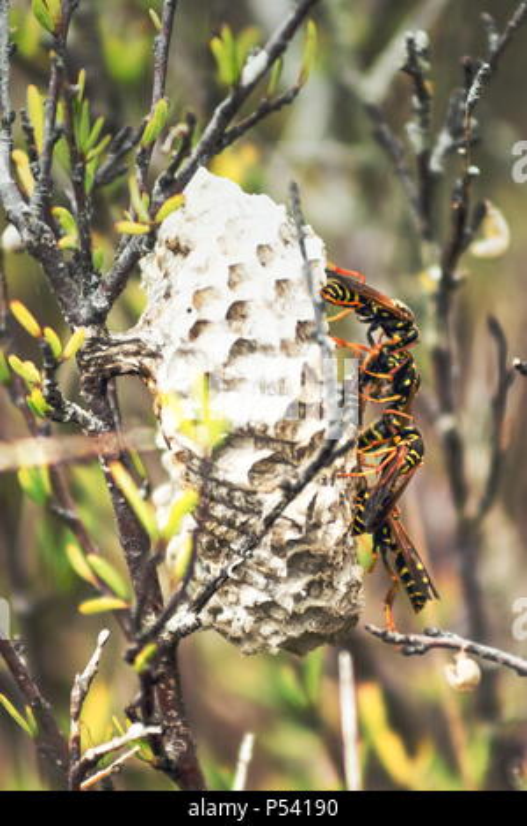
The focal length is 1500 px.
How far back from the lens is the green leaf at [136, 499]? Tell me briefly.
That's 5.4 inches.
